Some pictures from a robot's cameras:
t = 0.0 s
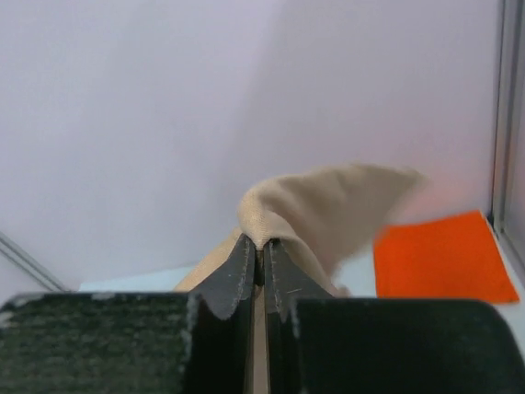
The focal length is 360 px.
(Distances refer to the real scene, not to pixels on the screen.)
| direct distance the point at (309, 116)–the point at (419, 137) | 22.0 centimeters. |
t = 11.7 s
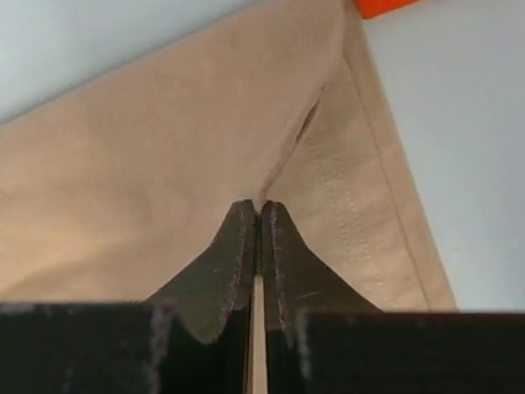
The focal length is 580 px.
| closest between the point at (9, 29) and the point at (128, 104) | The point at (9, 29). |
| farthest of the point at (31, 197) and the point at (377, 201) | The point at (31, 197). |
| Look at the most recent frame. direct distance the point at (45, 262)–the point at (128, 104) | 8.6 centimeters. |
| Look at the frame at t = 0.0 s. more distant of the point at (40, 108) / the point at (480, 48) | The point at (40, 108). |
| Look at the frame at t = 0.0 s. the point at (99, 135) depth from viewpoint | 70.2 centimeters. |
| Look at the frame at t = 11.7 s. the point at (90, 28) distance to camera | 18.8 centimeters. |
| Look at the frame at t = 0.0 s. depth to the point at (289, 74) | 60.6 centimeters. |
